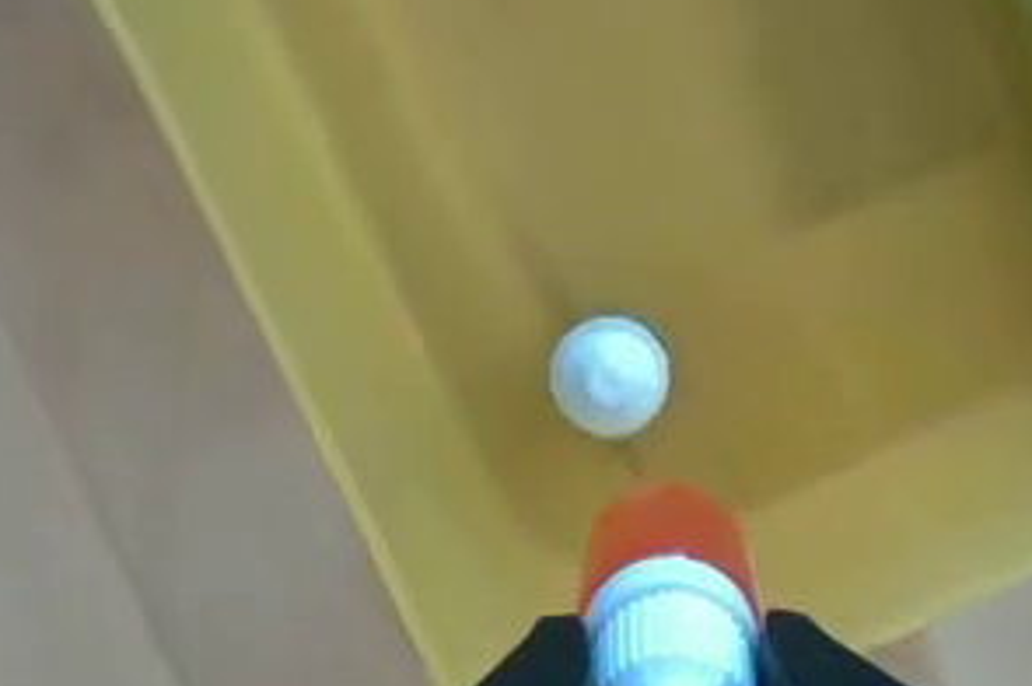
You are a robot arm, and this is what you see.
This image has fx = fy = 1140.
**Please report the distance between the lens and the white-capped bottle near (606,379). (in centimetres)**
Its depth is about 19.0 centimetres.

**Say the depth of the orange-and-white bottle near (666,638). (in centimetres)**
The camera is 9.6 centimetres from the orange-and-white bottle near (666,638).

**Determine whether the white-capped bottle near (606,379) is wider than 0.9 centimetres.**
Yes.

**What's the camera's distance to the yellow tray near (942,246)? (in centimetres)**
It's roughly 20.1 centimetres from the lens.

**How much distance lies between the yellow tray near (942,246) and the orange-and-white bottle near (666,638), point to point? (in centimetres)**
Roughly 13.2 centimetres in a straight line.

